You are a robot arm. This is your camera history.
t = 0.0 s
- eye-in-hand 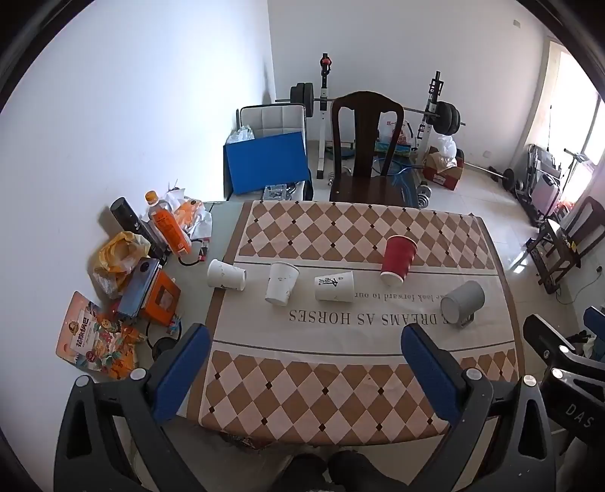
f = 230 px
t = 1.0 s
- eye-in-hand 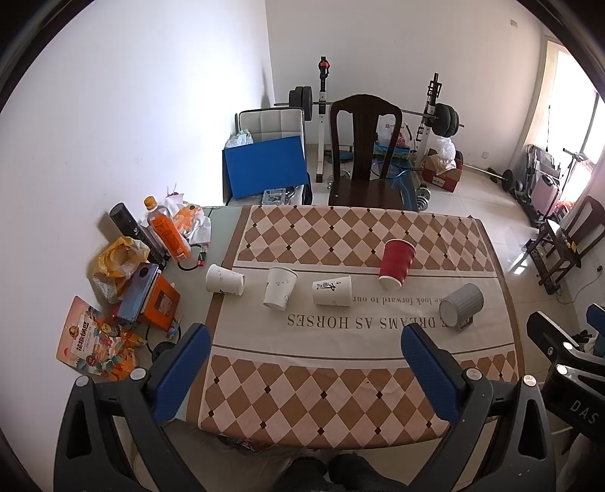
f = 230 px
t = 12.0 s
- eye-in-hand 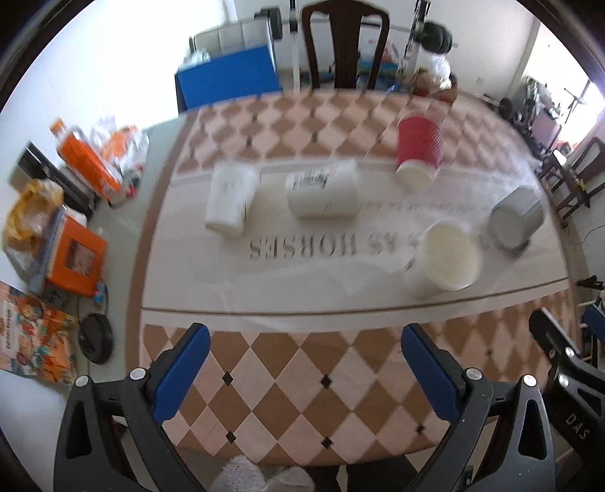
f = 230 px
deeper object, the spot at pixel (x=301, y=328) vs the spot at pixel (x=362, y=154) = the spot at pixel (x=362, y=154)
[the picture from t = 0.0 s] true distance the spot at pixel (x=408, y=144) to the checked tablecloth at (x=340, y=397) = 83.5 inches
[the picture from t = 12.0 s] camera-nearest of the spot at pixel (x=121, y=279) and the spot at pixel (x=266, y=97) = the spot at pixel (x=121, y=279)
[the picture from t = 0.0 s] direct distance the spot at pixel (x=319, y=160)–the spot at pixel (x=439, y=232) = 68.1 inches
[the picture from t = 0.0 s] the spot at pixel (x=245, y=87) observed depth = 48.0 inches
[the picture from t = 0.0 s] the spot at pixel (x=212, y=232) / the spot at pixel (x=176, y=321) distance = 12.2 inches
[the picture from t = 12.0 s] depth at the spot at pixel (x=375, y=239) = 12.2 inches
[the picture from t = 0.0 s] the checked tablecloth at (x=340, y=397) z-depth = 16.8 inches
